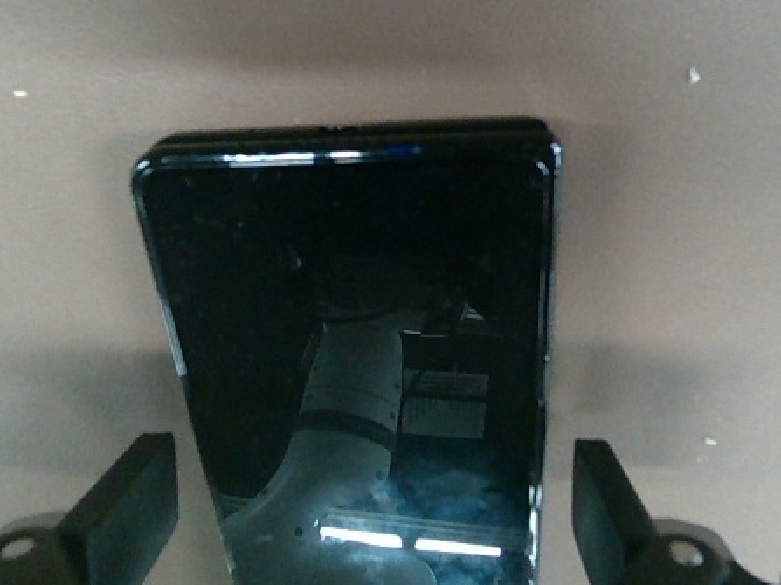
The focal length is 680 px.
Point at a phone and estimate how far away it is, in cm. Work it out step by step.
Location: (353, 275)
Edges: (179, 371), (544, 371)
Size in pixels = 544 - 179 = 365 px
Real size ≈ 7.0 cm
Depth = focal length · real size / size in pixels = 680 · 7.0 / 365 = 13.0 cm
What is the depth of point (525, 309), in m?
0.122
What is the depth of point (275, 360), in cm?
12.8
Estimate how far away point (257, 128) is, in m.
0.115
